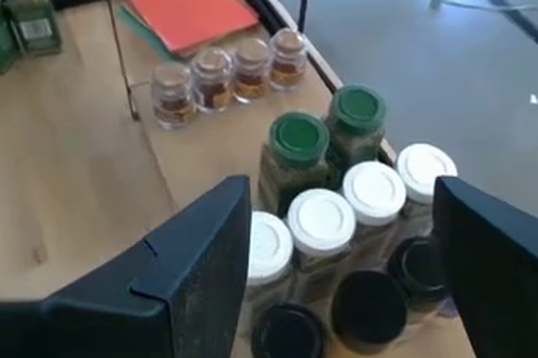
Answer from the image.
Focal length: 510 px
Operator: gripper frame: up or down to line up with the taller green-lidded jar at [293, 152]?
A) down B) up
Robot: A
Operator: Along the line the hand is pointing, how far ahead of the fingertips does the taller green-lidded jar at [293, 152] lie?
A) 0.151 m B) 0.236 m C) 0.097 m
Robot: B
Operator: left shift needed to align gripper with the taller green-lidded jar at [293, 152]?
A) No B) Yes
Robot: B
